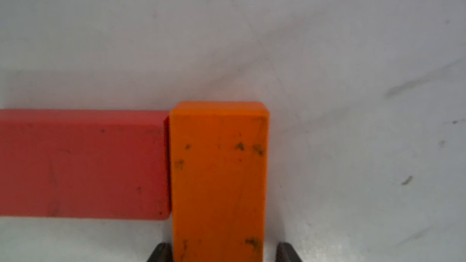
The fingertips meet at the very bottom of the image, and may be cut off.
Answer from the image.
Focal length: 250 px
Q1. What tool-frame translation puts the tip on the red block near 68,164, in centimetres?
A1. left: 4.2 centimetres, up: 4.4 centimetres, back: 0.6 centimetres

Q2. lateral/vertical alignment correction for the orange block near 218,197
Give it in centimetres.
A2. left: 0.0 centimetres, up: 3.4 centimetres

